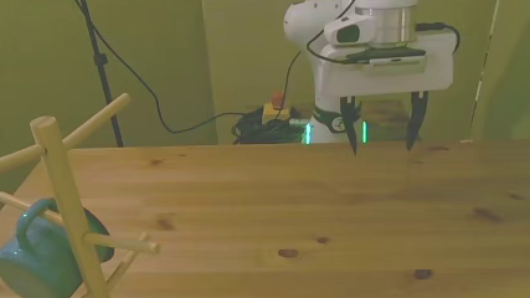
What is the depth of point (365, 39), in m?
0.669
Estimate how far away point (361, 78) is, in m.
0.713
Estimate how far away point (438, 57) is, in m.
0.698
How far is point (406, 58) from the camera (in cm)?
70.2
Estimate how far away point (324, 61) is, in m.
0.696
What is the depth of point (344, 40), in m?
0.674
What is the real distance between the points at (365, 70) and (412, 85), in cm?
7.4
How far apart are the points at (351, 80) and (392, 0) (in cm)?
12.2
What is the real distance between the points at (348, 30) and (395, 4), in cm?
6.9
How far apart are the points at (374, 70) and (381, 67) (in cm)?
1.1
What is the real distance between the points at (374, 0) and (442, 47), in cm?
12.5
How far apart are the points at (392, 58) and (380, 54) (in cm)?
2.7
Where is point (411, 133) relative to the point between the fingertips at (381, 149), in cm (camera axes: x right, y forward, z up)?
4.0, -2.4, 2.4
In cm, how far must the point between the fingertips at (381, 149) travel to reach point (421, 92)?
10.8
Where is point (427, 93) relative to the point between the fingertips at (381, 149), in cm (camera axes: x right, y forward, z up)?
5.6, -5.3, 8.0
